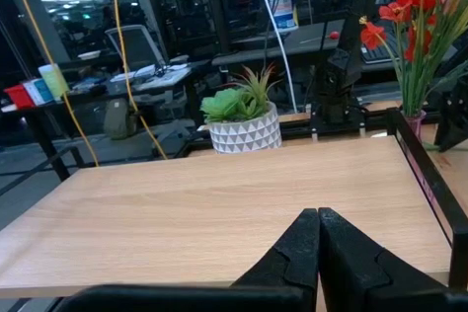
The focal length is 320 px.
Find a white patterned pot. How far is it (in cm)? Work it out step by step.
Position in the image: (252, 135)
Edges: (210, 134), (278, 123)
Span in pixels = sqrt((278 - 210)^2 + (134 - 123)^2) = 69 px
Real span ≈ 12.7 cm
Depth = focal length * real span / span in pixels = 320 * 12.7 / 69 = 58.9 cm
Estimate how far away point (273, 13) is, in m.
1.30
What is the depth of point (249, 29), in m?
1.16
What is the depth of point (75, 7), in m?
3.26
